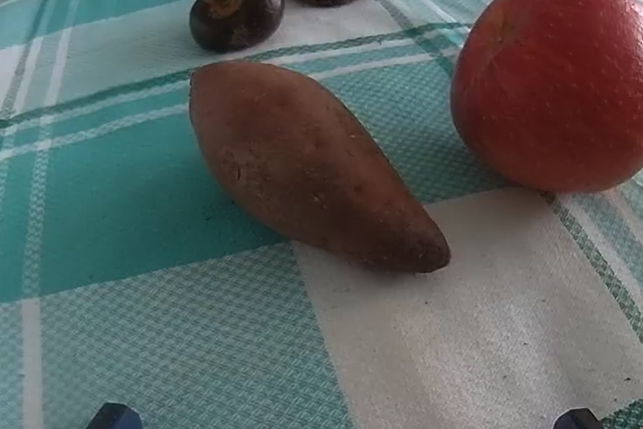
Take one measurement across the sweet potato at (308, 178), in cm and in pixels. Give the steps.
Physical size ≈ 3.5 cm
Endpoints: (264, 223), (362, 125)
Apparent size = √((362 − 264)² + (223 − 125)²) = 139 px
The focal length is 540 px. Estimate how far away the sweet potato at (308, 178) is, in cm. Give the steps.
Depth = focal length × physical size ÷ apparent size = 540 × 3.5 ÷ 139 = 13.6 cm
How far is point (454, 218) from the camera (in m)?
0.152
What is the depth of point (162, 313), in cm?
13.3
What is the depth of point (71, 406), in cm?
11.6
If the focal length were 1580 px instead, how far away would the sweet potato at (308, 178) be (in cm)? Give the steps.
Depth = focal length × physical size ÷ apparent size = 1580 × 3.5 ÷ 139 = 39.8 cm
